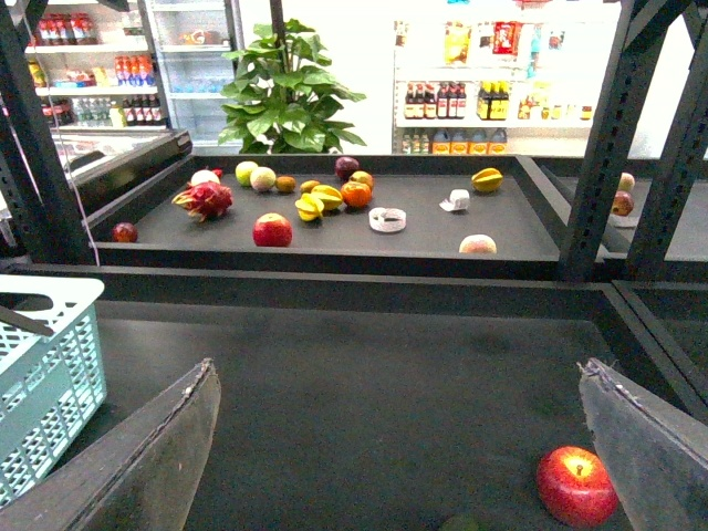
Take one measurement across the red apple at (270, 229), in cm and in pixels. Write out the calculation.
True span ~ 9.4 cm
Opposite edges: (252, 229), (291, 229)
Span in the image = 291 - 252 = 39 px
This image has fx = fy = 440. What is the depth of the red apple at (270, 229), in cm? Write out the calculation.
Depth = focal length * true span / span in the image = 440 * 9.4 / 39 = 106.1 cm
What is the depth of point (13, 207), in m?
0.854
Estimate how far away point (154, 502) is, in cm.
7.5
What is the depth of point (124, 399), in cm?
65.8
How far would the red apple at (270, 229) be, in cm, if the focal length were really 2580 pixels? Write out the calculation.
Depth = focal length * true span / span in the image = 2580 * 9.4 / 39 = 621.8 cm
